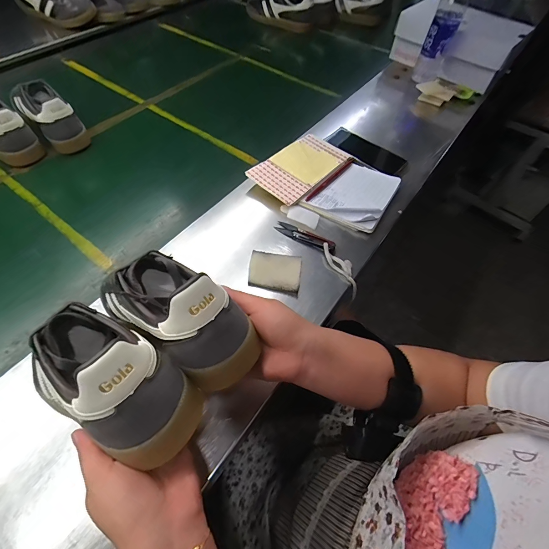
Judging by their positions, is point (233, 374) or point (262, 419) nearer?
point (233, 374)

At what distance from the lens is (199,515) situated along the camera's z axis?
9.14 inches

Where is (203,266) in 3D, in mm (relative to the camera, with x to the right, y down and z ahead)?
(-107, -13, 475)

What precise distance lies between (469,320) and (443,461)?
48.91 inches

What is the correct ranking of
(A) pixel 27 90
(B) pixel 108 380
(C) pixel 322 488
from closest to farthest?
(B) pixel 108 380 < (C) pixel 322 488 < (A) pixel 27 90

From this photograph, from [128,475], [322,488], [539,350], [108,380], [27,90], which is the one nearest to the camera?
[108,380]

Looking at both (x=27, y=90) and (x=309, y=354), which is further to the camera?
(x=27, y=90)

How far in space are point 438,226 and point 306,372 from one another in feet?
4.675

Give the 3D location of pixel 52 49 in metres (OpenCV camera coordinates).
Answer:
(-0.619, -0.626, 0.883)

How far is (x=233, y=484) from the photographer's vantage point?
0.460 metres

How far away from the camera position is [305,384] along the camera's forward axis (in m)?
0.292

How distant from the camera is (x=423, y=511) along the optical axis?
0.720 ft

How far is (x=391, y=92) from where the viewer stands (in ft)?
2.639

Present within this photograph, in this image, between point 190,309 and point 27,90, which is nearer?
point 190,309

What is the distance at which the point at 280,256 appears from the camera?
478mm

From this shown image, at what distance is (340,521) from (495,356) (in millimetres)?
1261

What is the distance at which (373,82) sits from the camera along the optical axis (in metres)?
0.808

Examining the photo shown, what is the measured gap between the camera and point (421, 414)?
0.298 m

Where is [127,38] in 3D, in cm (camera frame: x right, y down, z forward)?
(-49.4, -79.4, 106.6)

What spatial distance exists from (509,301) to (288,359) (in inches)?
52.87

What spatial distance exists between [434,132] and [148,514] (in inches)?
38.97

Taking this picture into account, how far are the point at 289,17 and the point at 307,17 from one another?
7.2 centimetres

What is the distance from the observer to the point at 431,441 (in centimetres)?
29.0
